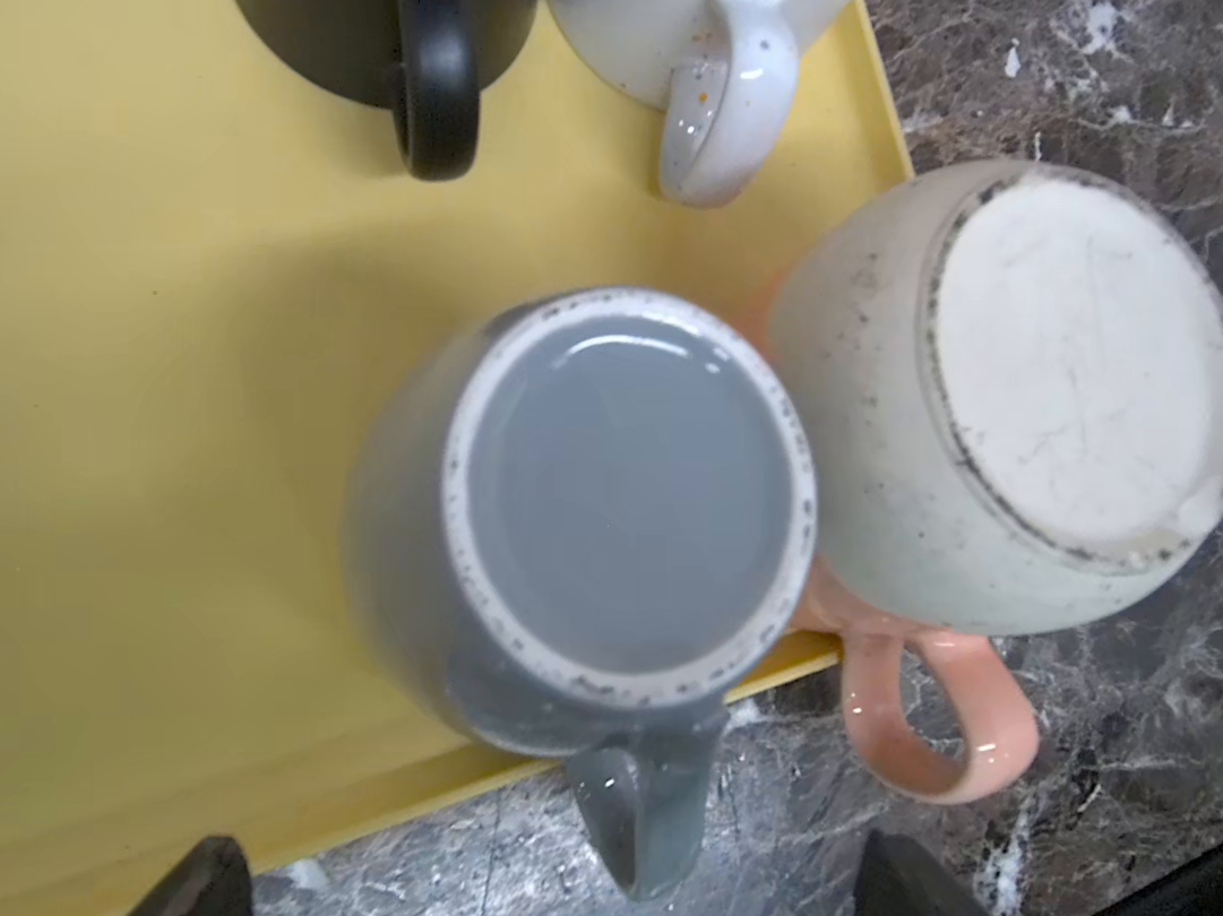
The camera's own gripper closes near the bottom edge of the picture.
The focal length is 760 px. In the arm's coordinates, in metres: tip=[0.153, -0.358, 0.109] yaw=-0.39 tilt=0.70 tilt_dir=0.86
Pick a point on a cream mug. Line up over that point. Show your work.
Cream mug: at (997, 337)
Where the gripper would land: (444, 761)
Offset right in the image ≈ 0.079 m
Offset up in the image ≈ 0.076 m
Image right, in the arm's axes = (cos(yaw), sin(yaw)) = (cos(-0.39), sin(-0.39)) = (0.925, -0.380)
Image up, in the arm's axes = (-sin(yaw), cos(yaw)) = (0.380, 0.925)
Move = offset right · image right + offset up · image up = 0.079 · (0.925, -0.380) + 0.076 · (0.380, 0.925) = (0.102, 0.040) m
New position = tip + move = (0.153, -0.358) + (0.102, 0.040) = (0.255, -0.318) m
Distance to move = √(0.102² + 0.040²) = 0.110 m
Lined up before moving (within 0.02 m)? 0.110 ≥ 0.02, so no
